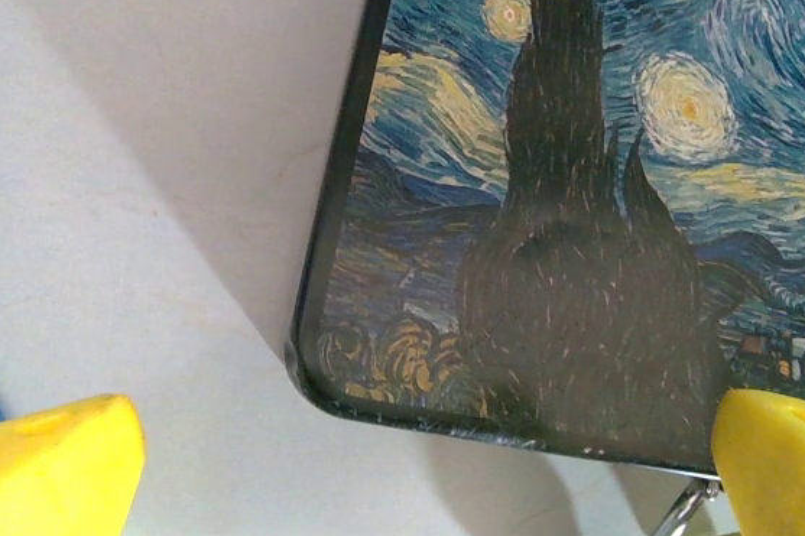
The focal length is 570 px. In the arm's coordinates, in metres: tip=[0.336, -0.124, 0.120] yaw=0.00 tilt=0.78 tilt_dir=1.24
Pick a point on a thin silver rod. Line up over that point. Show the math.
Thin silver rod: at (677, 523)
Where the gripper would land: (386, 412)
Offset right in the image ≈ 0.124 m
Offset up in the image ≈ -0.046 m
Image right, in the arm's axes = (cos(yaw), sin(yaw)) = (cos(0.00), sin(0.00)) = (1.000, 0.000)
Image up, in the arm's axes = (-sin(yaw), cos(yaw)) = (0.000, 1.000)
Move = offset right × image right + offset up × image up = 0.124 × (1.000, 0.000) + (-0.046) × (0.000, 1.000) = (0.124, -0.046) m
Goal = tip + move = (0.336, -0.124) + (0.124, -0.046) = (0.460, -0.170) m
Length of the move = √(0.124² + (-0.046)²) = 0.132 m
Already lined up (within 0.02 m)? 0.132 ≥ 0.02, so no
